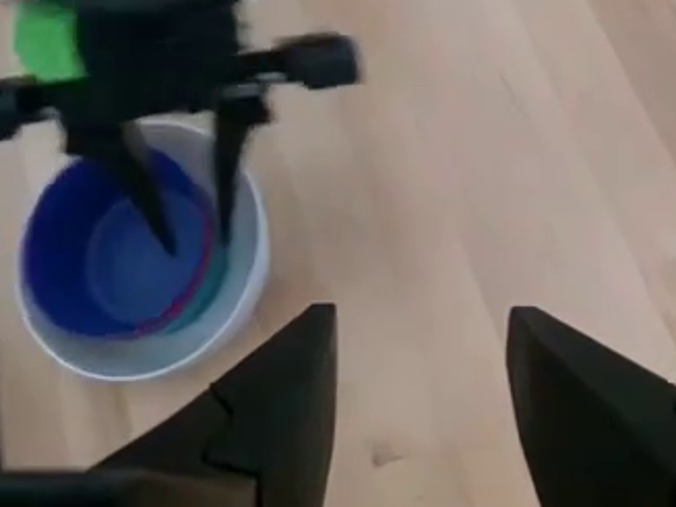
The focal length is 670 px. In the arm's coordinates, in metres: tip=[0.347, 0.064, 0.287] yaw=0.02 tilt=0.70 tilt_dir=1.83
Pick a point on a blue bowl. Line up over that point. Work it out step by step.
Blue bowl: at (112, 267)
Going straight down, the gripper lands at: (490, 419)
Offset right in the image ~ -0.244 m
Offset up in the image ~ 0.097 m
Image right, in the arm's axes = (cos(yaw), sin(yaw)) = (cos(0.02), sin(0.02)) = (1.000, 0.020)
Image up, in the arm's axes = (-sin(yaw), cos(yaw)) = (-0.020, 1.000)
Move = offset right * image right + offset up * image up = -0.244 * (1.000, 0.020) + 0.097 * (-0.020, 1.000) = (-0.246, 0.092) m
Target = tip + move = (0.347, 0.064) + (-0.246, 0.092) = (0.101, 0.156) m
Distance to move = sqrt((-0.246)**2 + 0.092**2) = 0.263 m
Lined up before moving (within 0.02 m)? 0.263 >= 0.02, so no
